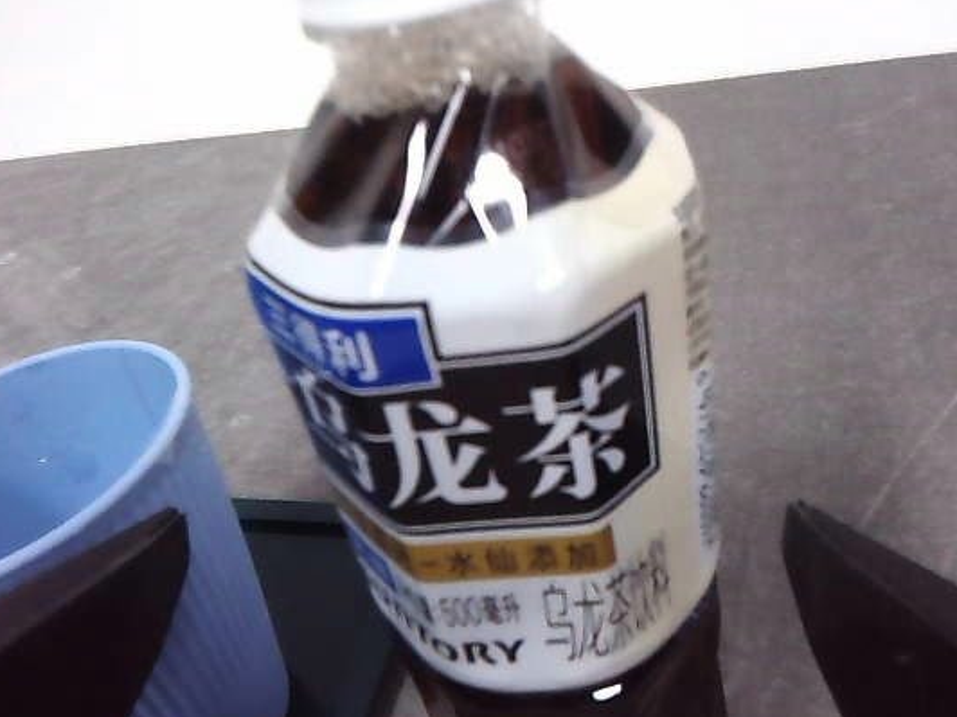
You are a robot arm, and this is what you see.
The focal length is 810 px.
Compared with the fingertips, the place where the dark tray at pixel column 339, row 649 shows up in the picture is lower.
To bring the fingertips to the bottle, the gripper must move 0.2 centimeters left, 4.6 centimeters up and 1.9 centimeters back.
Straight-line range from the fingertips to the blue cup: 15.2 centimeters.
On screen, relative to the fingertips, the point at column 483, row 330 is higher.
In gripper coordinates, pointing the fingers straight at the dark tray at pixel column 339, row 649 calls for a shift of 4.5 centimeters left and 10.6 centimeters down.
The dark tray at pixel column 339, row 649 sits 14.8 centimeters from the gripper's fingertips.
